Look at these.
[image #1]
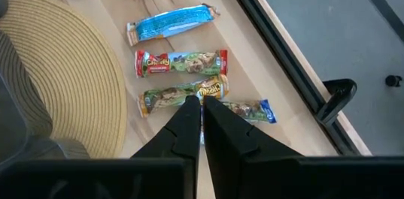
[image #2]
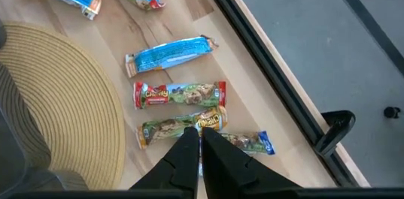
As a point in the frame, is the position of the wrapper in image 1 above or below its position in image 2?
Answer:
Above.
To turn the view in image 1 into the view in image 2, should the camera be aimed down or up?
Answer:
Up.
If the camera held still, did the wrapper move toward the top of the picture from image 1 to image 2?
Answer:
No.
